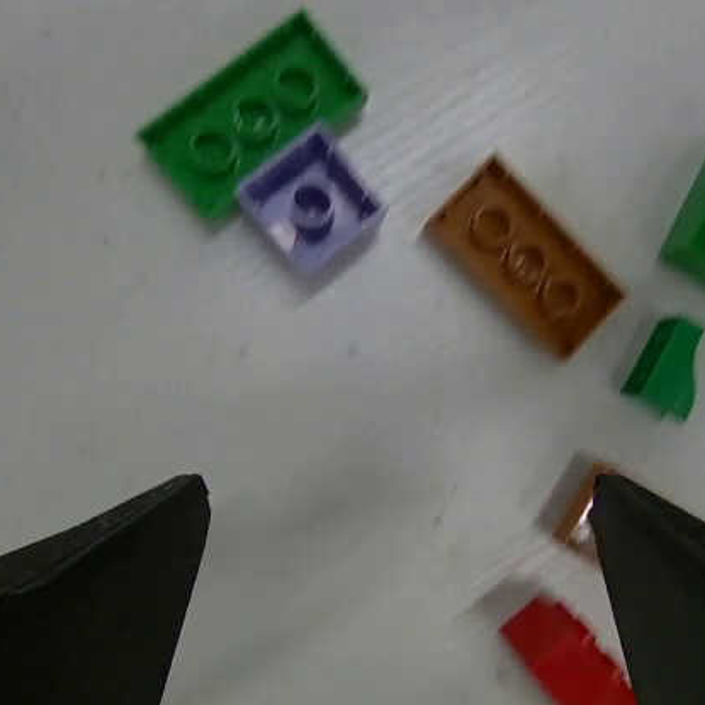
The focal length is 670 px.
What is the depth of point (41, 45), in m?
0.20
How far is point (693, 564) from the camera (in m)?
0.10
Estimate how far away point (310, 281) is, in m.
0.21
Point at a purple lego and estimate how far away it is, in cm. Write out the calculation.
Location: (304, 196)
Edges: (275, 156), (344, 248)
Size in pixels = sqrt((344 - 275)^2 + (248 - 156)^2) = 115 px
Real size: about 3.2 cm
Depth = focal length * real size / size in pixels = 670 * 3.2 / 115 = 18.6 cm
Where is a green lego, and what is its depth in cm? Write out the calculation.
Location: (289, 84)
Edges: (172, 181), (337, 55)
Size in pixels = sqrt((337 - 172)^2 + (181 - 55)^2) = 208 px
Real size: about 6.3 cm
Depth = focal length * real size / size in pixels = 670 * 6.3 / 208 = 20.3 cm
